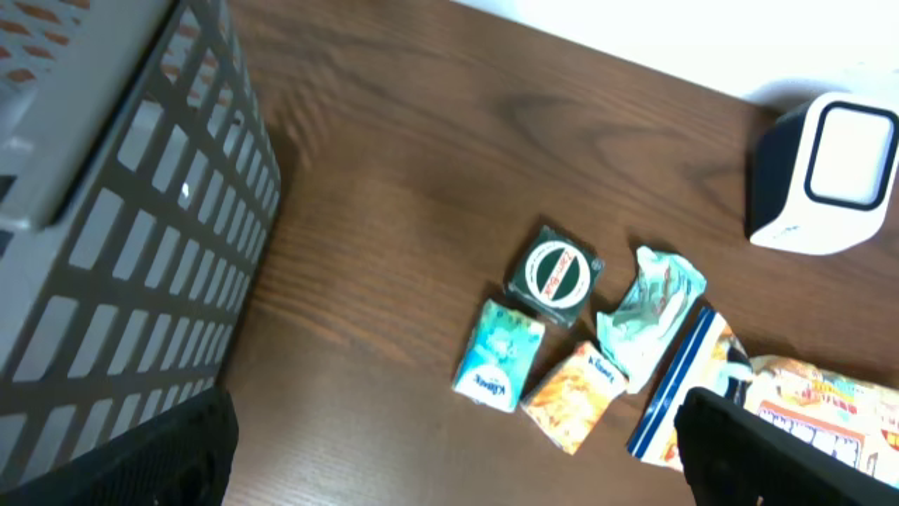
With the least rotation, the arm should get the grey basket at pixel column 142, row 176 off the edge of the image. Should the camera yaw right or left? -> Right
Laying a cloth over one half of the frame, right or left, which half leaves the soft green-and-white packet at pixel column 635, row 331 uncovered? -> Left
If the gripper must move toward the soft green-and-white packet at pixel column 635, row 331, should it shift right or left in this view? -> Right
